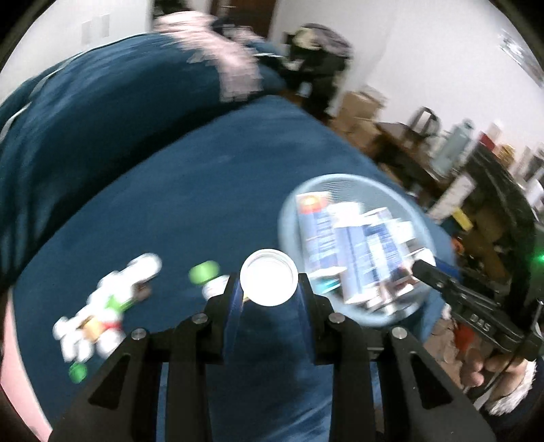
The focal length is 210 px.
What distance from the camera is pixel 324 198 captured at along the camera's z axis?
11.61 inches

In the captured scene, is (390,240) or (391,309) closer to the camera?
(391,309)

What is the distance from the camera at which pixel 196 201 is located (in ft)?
1.220

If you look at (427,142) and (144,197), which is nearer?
(144,197)

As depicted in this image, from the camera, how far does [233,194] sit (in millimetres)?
393

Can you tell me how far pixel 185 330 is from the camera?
0.228 ft

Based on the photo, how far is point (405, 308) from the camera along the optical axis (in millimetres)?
210

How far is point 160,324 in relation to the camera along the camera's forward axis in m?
0.237

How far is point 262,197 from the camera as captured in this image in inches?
15.64

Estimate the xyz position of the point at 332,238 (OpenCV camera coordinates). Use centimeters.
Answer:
(7.8, 1.6, 25.5)

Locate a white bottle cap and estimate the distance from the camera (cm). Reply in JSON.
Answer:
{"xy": [269, 281], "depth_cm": 11.5}

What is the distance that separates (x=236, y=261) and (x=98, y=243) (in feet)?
0.874

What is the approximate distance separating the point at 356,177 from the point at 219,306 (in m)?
0.346

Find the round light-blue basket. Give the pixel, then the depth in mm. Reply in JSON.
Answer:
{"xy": [289, 204], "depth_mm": 293}

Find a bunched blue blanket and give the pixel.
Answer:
[102, 112]

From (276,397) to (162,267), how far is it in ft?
0.815

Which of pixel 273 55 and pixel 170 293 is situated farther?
pixel 273 55

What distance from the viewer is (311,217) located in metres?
0.276

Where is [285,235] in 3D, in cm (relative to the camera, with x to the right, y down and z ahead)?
(1.9, 1.2, 26.3)

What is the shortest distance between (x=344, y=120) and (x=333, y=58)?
511 mm
